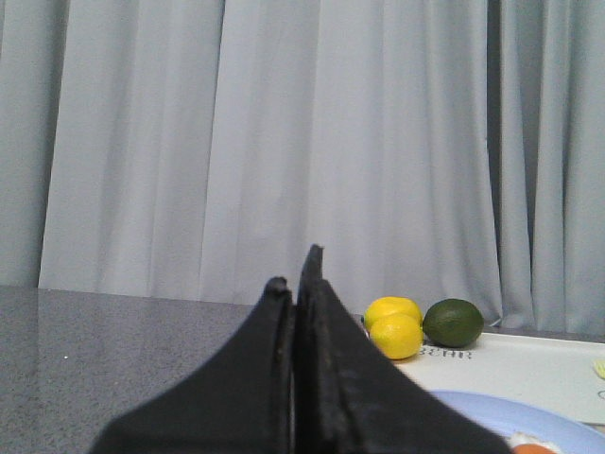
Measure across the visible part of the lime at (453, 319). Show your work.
Physical size: about 6.5 cm
Edge pixels: (453, 299), (453, 346)
Size in the image = 346 - 299 = 47 px
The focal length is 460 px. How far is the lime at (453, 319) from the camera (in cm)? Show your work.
Depth = focal length * physical size / size in the image = 460 * 6.5 / 47 = 63.6 cm
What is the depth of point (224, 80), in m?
0.798
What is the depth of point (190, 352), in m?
0.584
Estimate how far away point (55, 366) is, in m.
0.516
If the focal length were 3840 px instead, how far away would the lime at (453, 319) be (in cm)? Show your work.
Depth = focal length * physical size / size in the image = 3840 * 6.5 / 47 = 531.1 cm
